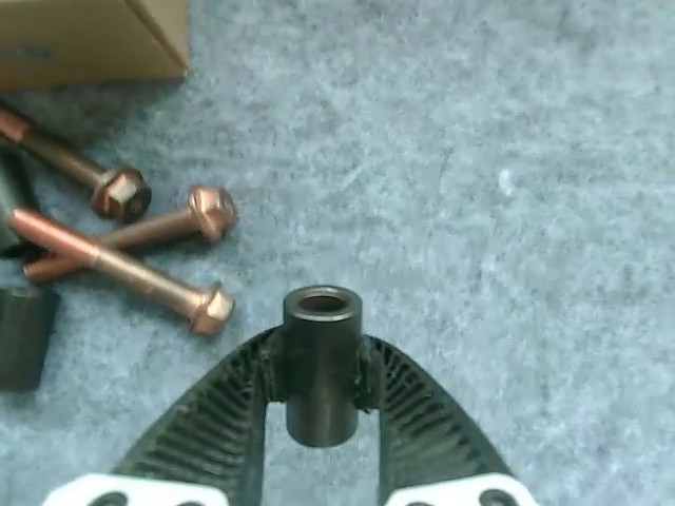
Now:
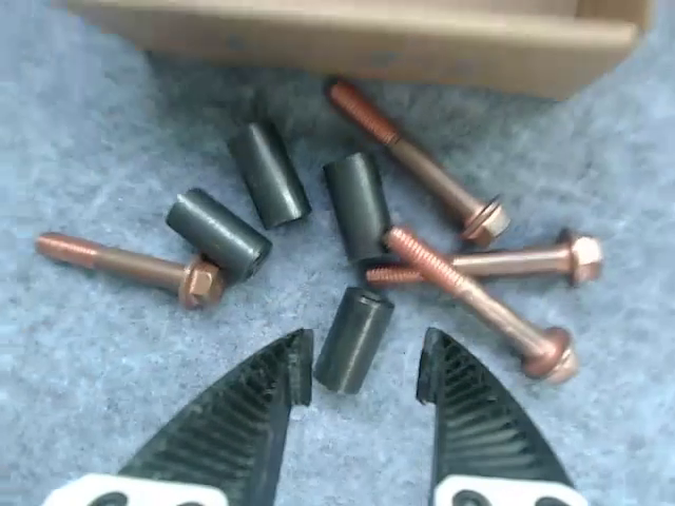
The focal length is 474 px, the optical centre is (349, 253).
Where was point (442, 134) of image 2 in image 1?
[85, 127]
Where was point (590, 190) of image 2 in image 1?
[225, 153]
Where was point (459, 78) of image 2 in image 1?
[68, 71]
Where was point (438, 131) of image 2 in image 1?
[81, 125]
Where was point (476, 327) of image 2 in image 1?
[149, 302]
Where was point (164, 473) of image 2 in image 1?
on the gripper
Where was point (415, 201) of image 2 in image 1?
[70, 194]
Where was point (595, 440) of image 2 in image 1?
hidden
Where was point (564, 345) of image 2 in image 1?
[212, 294]
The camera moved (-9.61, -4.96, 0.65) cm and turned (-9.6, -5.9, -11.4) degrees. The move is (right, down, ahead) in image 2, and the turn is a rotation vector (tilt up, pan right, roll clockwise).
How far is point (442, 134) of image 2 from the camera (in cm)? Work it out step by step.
Match in image 1: (85, 127)
Lens distortion: small
Corrected for the turn = (85, 127) rotated by (9.6, 5.9, 11.4) degrees = (168, -1)
Disparity in x = 168 − 442 = -274 px
Pixels from centre = 168 − 349 = -181 px
Depth = (focal length × move right − pixels from centre × move ahead) / disparity = (474 × (-9.61) − (-181) × 0.65) / (-274) = (-4555.14 − (-117.65)) / (-274) = -4437.49 / (-274) = 16.2 cm
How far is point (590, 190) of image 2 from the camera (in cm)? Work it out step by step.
Match in image 1: (225, 153)
Lens distortion: small
Corrected for the turn = (225, 153) rotated by (9.6, 5.9, 11.4) degrees = (301, 50)
Disparity in x = 301 − 590 = -289 px
Pixels from centre = 301 − 349 = -48 px
Depth = (focal length × move right − pixels from centre × move ahead) / disparity = (474 × (-9.61) − (-48) × 0.65) / (-289) = (-4555.14 − (-31.2)) / (-289) = -4523.94 / (-289) = 15.7 cm
